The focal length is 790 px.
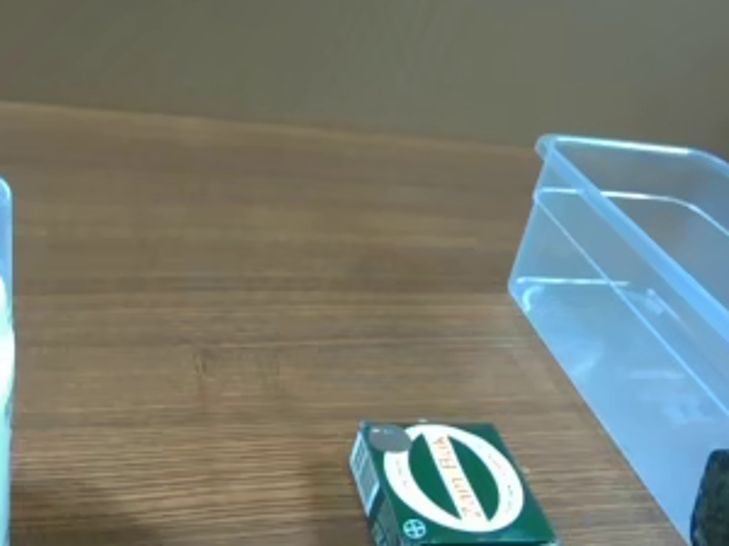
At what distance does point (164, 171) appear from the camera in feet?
1.731

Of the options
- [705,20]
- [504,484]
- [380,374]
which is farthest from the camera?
[705,20]

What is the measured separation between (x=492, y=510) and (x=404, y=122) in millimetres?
418

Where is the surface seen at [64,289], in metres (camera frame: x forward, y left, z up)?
(0.397, 0.154, -0.009)

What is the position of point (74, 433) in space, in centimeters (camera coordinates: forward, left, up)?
(32.3, 12.0, -6.6)

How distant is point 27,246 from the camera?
1.383 feet

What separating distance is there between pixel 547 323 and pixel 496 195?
181mm

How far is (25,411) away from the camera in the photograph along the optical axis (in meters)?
0.327

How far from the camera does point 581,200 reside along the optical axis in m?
0.419

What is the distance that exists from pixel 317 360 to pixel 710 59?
0.512 metres

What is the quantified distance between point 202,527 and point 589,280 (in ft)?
0.755

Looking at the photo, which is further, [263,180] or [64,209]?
[263,180]

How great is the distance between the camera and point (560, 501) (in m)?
0.359

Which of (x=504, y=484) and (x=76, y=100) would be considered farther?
(x=76, y=100)

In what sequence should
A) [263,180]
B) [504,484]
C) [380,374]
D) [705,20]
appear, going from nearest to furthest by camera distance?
1. [504,484]
2. [380,374]
3. [263,180]
4. [705,20]

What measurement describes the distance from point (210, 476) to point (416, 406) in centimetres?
11.1

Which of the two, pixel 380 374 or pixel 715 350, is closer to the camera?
pixel 715 350

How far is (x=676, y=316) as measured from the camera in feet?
1.176

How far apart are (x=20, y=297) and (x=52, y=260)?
0.036 metres

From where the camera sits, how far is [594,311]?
0.413 meters

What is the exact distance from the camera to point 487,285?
498 millimetres

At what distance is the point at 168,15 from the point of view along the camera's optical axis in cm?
55.6

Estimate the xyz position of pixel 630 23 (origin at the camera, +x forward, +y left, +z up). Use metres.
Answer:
(0.663, -0.224, 0.212)
